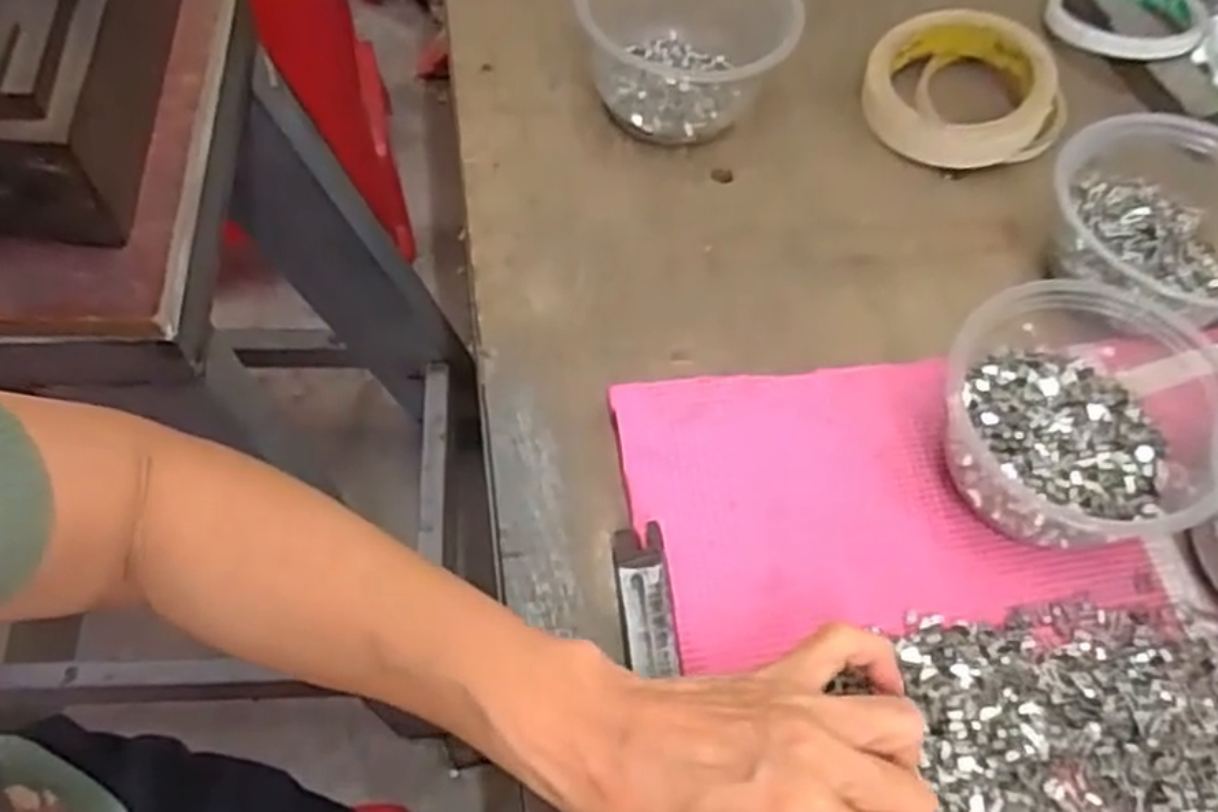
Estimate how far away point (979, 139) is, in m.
0.52
